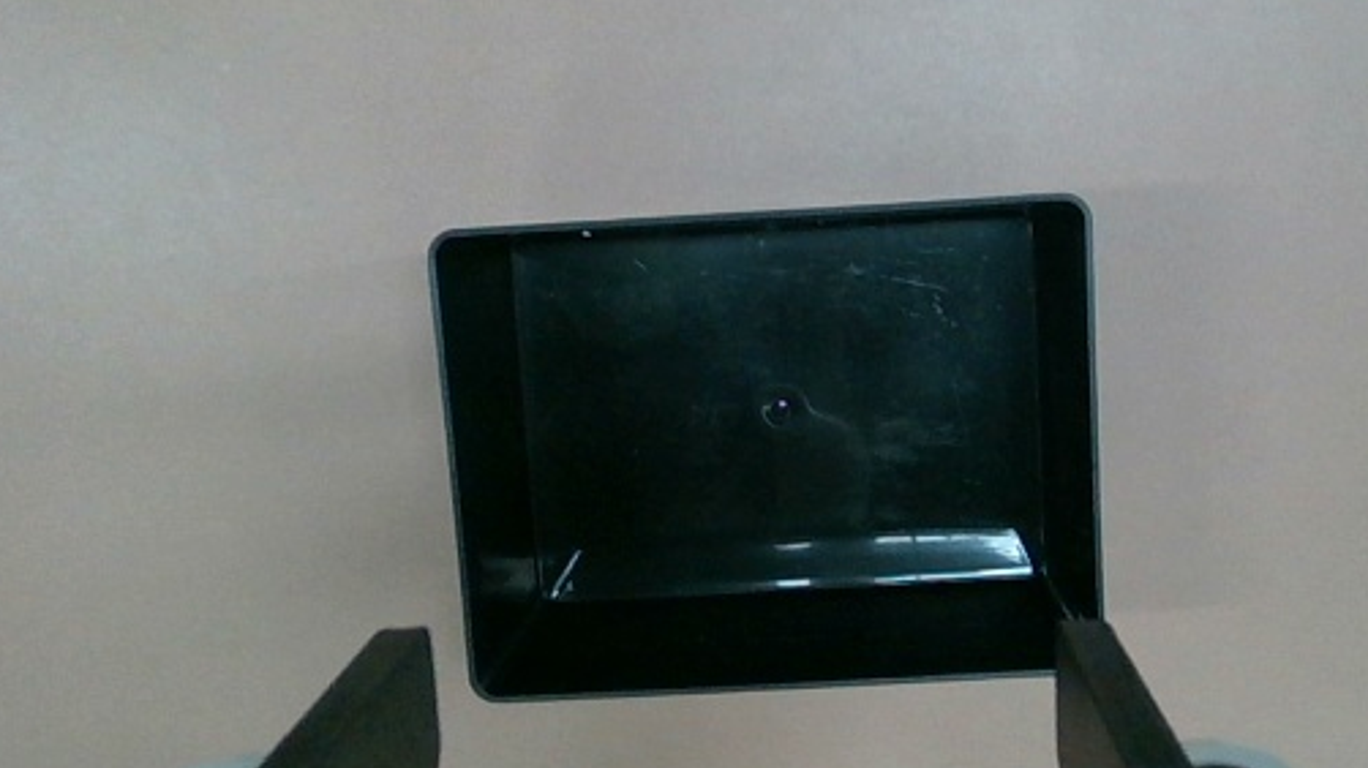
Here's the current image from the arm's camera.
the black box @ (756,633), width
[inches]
approx. 12.7 in
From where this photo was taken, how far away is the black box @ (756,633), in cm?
approx. 56.1 cm
